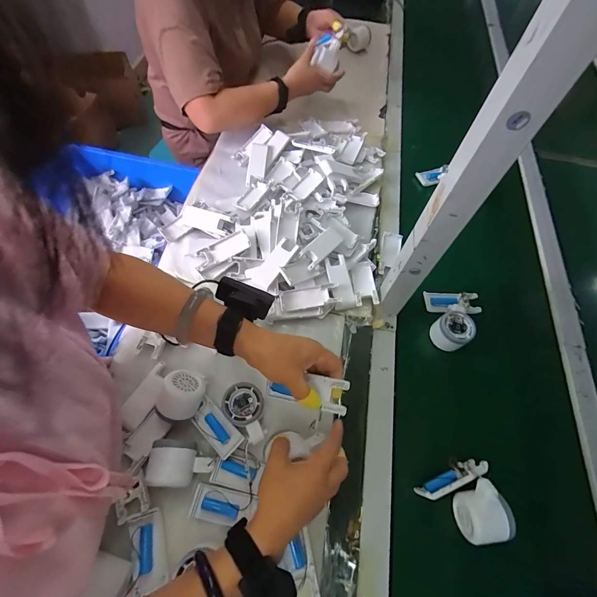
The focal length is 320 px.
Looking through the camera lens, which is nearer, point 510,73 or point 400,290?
point 510,73

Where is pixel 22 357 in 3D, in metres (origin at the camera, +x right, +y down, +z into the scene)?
(-0.192, 0.041, 0.224)

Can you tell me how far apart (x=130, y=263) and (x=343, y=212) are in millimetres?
418

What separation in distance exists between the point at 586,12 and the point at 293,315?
45.5 centimetres

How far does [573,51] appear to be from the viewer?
0.226 meters

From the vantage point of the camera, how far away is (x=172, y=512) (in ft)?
1.370

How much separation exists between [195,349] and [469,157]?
450 mm

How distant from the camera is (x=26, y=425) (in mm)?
218

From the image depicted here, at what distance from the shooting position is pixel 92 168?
849 mm

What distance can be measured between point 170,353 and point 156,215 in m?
0.490

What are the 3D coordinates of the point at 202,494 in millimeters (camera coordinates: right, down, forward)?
(-128, 263, 431)

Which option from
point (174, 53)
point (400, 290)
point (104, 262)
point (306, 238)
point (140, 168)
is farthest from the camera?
point (140, 168)

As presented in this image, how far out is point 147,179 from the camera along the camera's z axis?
0.843m

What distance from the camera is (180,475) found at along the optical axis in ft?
1.389

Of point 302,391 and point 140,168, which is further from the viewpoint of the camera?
point 140,168

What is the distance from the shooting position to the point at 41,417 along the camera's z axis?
230mm

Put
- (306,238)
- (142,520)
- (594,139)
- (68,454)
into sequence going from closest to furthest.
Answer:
(68,454)
(142,520)
(306,238)
(594,139)

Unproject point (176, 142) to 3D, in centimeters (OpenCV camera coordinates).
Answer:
(-35.2, -45.0, 93.0)

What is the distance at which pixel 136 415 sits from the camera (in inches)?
18.24

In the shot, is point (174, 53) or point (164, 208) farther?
point (164, 208)

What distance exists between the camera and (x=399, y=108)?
0.868 meters

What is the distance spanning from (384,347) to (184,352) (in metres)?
0.335

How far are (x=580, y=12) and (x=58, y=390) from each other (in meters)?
0.454
